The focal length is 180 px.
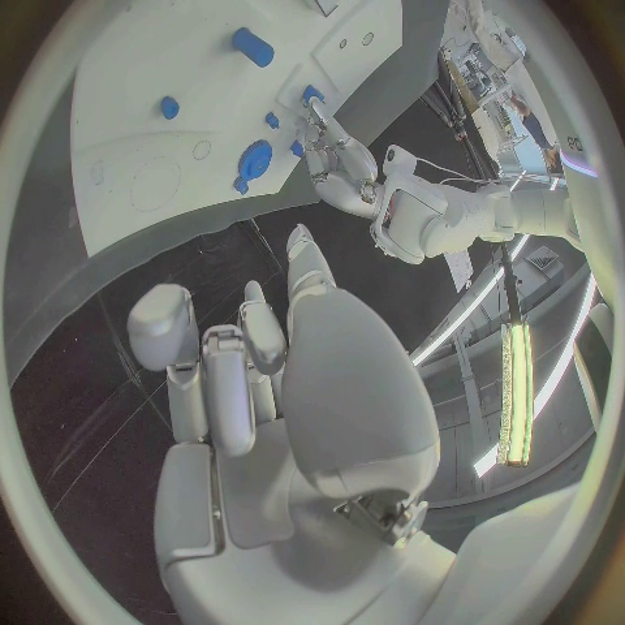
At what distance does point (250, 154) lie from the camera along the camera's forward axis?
212 millimetres

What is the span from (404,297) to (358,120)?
0.935 m

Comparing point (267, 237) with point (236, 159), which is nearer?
point (236, 159)

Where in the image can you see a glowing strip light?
[517, 392]

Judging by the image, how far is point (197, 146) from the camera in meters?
0.143

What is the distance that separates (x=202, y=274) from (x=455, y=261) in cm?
153.1

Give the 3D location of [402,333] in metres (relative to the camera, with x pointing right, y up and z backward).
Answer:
(0.666, -0.121, -1.114)

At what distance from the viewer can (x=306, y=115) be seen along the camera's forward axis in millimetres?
222

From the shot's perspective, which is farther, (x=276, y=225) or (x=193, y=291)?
(x=276, y=225)

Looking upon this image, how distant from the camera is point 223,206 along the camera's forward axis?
0.932 feet

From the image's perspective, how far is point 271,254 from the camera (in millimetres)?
933

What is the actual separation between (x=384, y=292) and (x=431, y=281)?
1.172ft

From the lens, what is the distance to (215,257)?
28.12 inches

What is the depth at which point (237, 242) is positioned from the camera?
798 millimetres

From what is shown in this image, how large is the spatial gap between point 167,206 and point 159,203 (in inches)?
0.61

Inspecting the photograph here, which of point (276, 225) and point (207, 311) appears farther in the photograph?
point (276, 225)

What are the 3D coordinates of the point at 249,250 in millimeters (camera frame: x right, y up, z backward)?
(-294, 251, -846)

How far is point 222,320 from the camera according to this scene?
0.716 metres
